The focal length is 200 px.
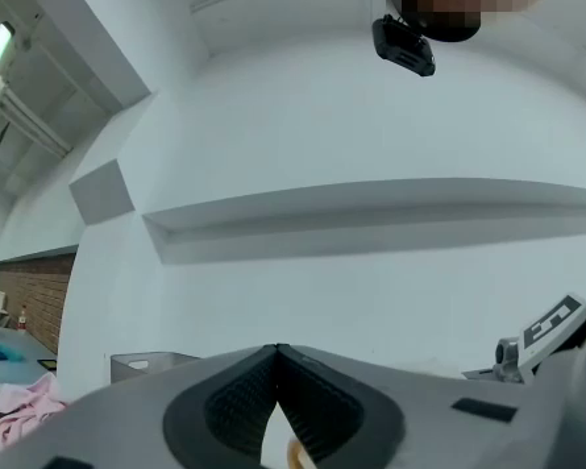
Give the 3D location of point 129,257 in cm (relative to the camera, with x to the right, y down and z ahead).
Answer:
(-55.0, 7.1, 54.0)

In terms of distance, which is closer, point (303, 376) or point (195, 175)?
point (303, 376)

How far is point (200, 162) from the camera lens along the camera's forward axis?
0.655 meters

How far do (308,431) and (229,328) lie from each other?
55.6 cm

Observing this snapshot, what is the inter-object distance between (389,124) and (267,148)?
0.404 meters

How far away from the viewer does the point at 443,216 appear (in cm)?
60.1

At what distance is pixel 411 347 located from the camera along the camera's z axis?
461 millimetres

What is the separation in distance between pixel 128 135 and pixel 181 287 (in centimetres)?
62.3

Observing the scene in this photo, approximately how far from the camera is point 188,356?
20.63 inches

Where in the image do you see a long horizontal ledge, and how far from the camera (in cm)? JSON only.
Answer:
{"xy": [374, 200], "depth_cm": 59.4}

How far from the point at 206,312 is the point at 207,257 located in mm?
198

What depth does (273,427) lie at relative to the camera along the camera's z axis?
405 millimetres

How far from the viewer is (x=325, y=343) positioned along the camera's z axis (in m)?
0.502

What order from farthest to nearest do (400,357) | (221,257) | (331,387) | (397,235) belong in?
(221,257) → (397,235) → (400,357) → (331,387)

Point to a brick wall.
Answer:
[32, 291]

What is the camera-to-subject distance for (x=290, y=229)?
0.666 metres

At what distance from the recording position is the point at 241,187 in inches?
22.32

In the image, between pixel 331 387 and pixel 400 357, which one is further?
pixel 400 357

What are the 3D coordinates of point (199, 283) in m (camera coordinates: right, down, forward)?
(-0.326, 0.171, 0.633)
